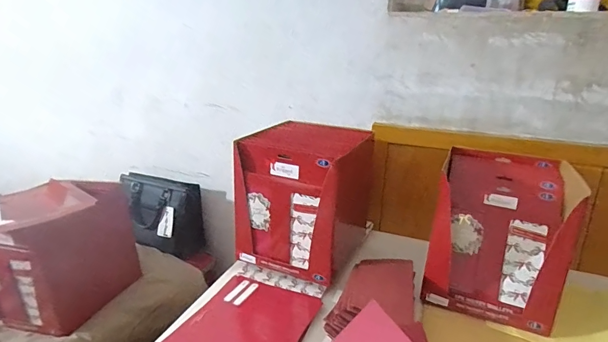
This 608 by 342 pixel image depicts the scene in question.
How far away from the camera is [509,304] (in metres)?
0.648

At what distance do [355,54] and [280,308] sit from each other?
59.1 cm

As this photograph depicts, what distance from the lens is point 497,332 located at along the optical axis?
608mm

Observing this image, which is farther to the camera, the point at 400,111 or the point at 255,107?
the point at 255,107

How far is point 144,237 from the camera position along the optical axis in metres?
1.079

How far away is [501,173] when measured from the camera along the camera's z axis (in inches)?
29.89

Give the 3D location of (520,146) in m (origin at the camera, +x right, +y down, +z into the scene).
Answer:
(0.450, -0.052, 0.809)

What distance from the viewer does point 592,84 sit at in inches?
30.08

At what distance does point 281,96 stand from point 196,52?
0.896 ft

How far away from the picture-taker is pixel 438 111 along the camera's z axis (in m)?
0.875

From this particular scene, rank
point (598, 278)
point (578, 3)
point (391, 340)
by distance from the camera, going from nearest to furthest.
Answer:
1. point (391, 340)
2. point (598, 278)
3. point (578, 3)

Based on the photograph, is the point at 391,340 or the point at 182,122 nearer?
the point at 391,340

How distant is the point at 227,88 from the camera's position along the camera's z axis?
108.6 centimetres

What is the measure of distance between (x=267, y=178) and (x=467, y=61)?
19.52 inches

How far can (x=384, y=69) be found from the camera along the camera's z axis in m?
0.900

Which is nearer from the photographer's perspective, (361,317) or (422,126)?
(361,317)

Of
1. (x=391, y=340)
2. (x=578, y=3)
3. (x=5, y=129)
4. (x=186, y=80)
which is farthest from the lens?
(x=5, y=129)

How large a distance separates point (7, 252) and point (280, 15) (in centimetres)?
79.3

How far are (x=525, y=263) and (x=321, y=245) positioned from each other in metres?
0.352

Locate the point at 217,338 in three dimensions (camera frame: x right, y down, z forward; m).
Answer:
(-0.134, 0.260, 0.603)

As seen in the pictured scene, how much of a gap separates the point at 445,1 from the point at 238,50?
2.136 feet

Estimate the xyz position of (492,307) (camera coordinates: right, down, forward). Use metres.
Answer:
(0.318, 0.230, 0.653)

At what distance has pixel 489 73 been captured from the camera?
32.13 inches
